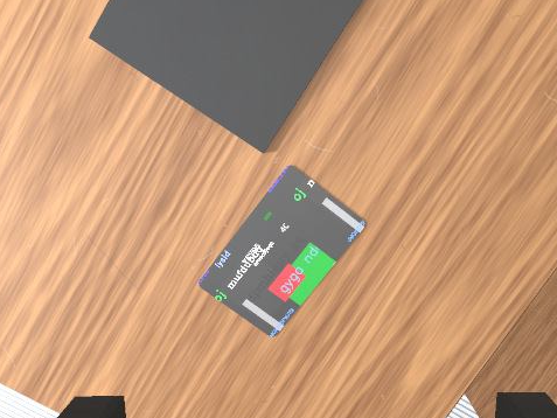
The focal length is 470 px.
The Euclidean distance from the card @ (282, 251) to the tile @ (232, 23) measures 12.0 centimetres.
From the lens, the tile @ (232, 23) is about 23.9 centimetres away.
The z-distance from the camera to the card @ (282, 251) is 26.0 centimetres.
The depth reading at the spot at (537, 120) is 24.1 centimetres.
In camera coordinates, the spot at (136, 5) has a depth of 24.0 centimetres.
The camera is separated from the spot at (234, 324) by 27.0 centimetres.
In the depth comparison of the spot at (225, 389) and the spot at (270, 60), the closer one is the spot at (270, 60).
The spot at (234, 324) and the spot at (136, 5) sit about 17.5 centimetres from each other.
